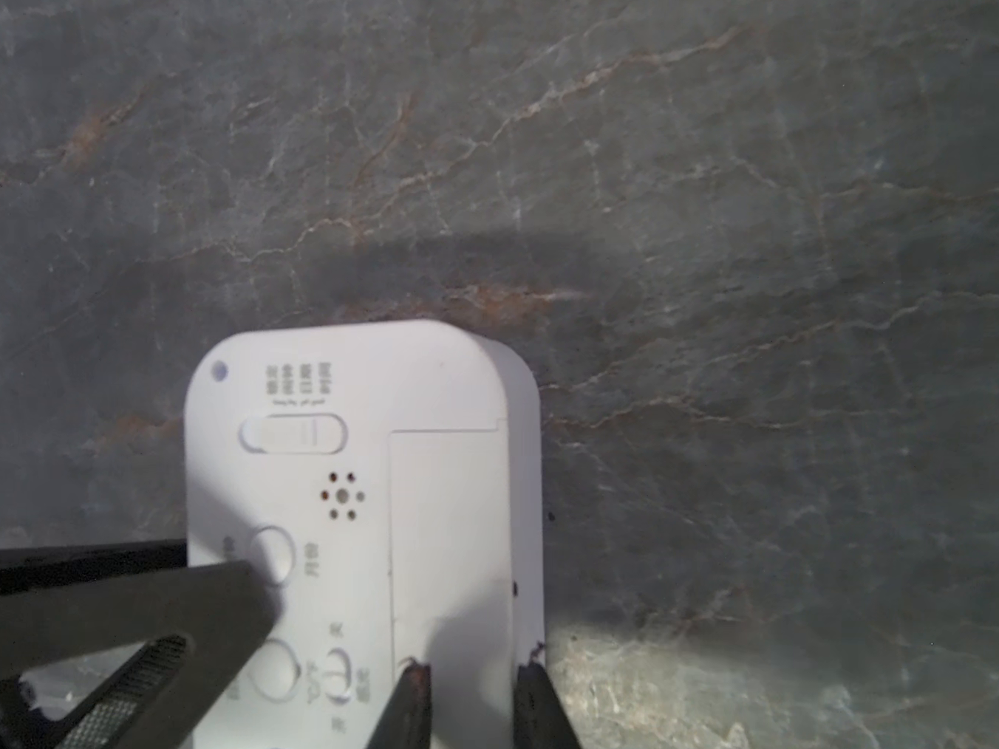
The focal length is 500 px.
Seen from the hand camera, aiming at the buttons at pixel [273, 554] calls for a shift up.
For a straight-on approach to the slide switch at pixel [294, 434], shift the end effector four centimetres left and four centimetres up.
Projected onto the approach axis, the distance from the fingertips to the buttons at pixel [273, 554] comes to two centimetres.
